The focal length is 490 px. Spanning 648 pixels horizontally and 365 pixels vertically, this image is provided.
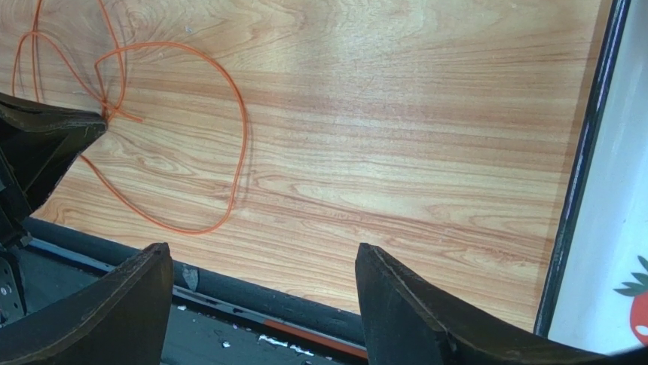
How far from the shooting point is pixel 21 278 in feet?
1.450

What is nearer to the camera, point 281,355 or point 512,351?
point 512,351

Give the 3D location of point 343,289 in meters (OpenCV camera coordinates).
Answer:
(0.011, 0.064, 0.290)

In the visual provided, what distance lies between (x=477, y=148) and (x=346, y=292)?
0.376 feet

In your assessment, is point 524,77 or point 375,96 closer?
point 524,77

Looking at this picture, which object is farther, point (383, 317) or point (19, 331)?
point (383, 317)

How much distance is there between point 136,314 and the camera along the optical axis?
0.104 metres

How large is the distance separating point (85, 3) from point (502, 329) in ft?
1.019

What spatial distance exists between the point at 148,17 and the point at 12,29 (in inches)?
5.27

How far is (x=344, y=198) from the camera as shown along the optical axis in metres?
0.268

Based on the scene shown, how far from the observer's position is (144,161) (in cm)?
32.2

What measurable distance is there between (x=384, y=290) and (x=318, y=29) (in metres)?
0.164

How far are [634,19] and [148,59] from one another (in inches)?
9.46

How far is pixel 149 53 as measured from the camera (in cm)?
28.8

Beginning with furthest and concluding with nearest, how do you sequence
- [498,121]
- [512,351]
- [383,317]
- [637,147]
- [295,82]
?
[295,82], [498,121], [637,147], [383,317], [512,351]

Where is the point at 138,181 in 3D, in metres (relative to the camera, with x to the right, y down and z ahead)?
(-0.131, -0.001, 0.331)

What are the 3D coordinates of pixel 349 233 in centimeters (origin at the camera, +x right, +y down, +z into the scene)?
(1.3, 2.8, 27.4)

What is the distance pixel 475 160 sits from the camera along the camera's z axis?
23.3 cm

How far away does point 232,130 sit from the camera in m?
0.282

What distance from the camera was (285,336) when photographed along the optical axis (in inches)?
12.91

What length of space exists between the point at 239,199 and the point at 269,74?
0.082 metres

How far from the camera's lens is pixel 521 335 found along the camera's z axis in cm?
8.1

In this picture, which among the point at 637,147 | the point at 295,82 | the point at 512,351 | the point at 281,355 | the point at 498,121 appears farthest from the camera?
the point at 281,355
